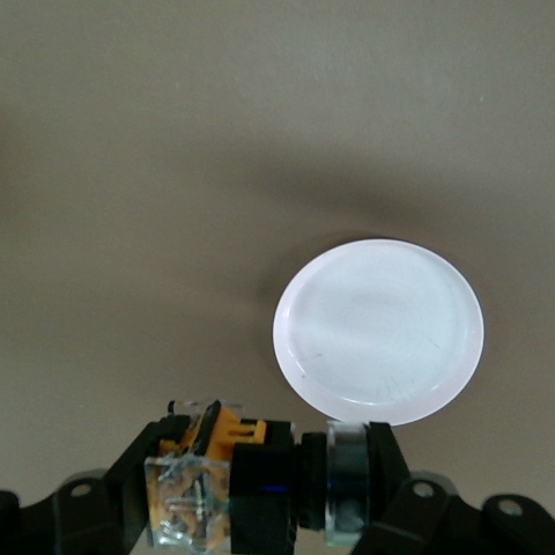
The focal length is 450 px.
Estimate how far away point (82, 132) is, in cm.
38.8
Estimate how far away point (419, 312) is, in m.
0.41
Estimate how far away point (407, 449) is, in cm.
45.3
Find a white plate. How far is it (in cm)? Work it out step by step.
Pixel: (379, 323)
Endpoints: (273, 331), (482, 331)
Apparent size = 482 - 273 = 209 px
Real size: about 18.4 cm
Distance from the camera = focal length * real size / apparent size = 450 * 18.4 / 209 = 39.6 cm
